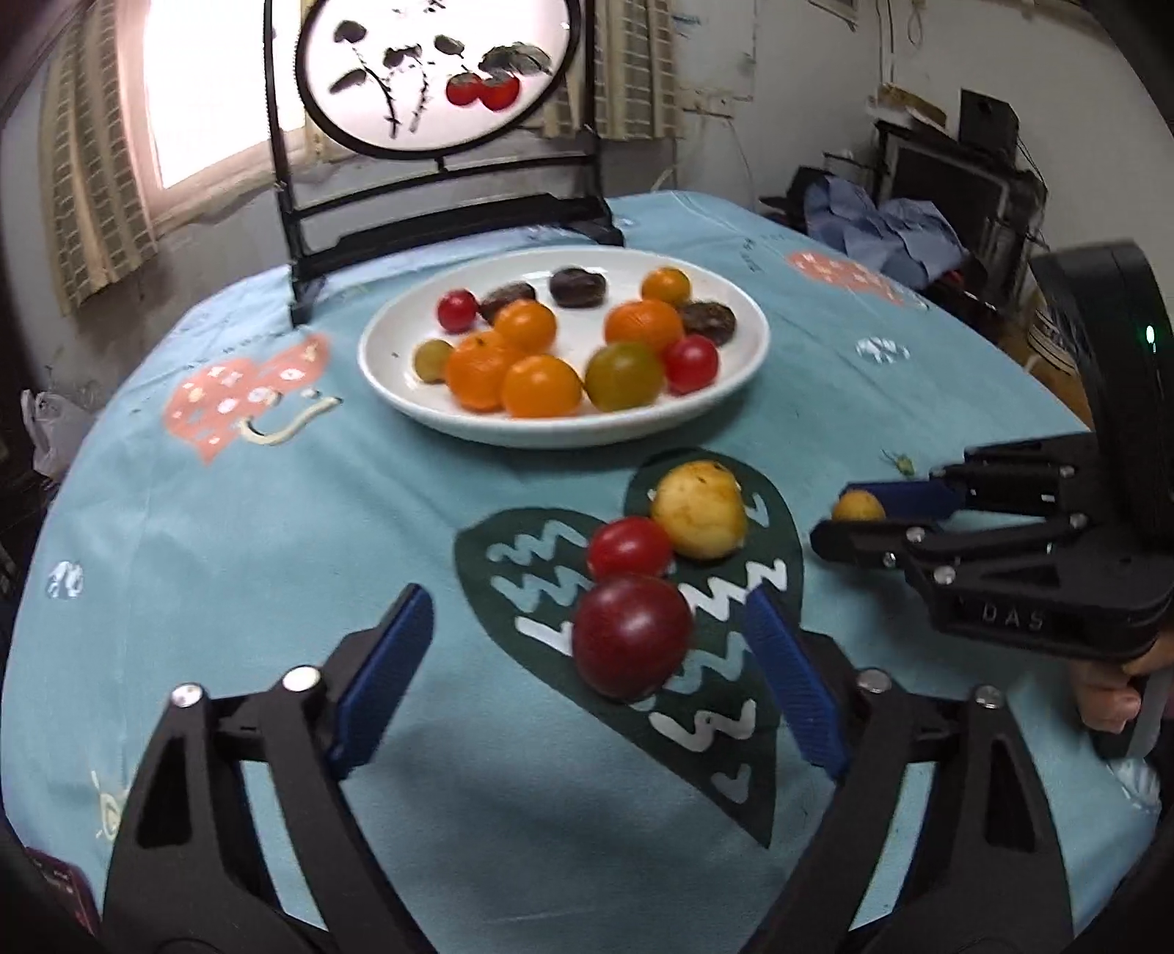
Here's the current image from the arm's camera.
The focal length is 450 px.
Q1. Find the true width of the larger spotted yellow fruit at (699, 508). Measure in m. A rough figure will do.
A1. 0.03 m.

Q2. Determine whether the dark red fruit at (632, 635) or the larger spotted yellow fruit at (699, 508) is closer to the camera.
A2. The dark red fruit.

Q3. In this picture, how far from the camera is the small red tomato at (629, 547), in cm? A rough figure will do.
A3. 16 cm.

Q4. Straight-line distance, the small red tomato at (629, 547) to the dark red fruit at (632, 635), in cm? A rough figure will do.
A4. 4 cm.

